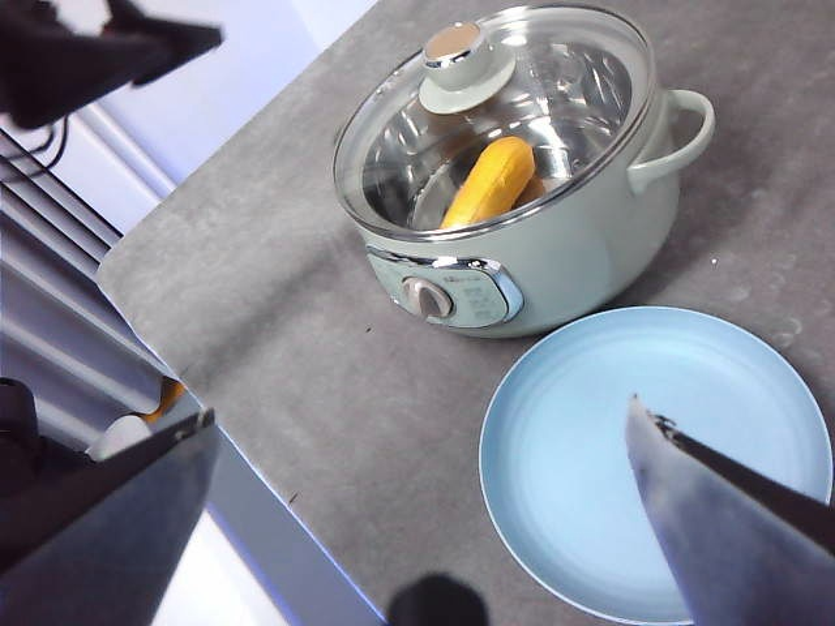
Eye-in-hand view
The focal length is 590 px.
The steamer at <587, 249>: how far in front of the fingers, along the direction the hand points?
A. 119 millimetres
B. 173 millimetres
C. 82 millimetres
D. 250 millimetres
D
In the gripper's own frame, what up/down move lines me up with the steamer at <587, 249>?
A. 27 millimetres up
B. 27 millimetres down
B
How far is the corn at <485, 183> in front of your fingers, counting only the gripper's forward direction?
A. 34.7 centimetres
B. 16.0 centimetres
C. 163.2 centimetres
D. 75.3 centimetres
A
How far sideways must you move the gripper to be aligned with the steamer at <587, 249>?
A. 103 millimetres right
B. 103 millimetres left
A
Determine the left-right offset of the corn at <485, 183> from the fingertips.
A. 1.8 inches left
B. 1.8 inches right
B
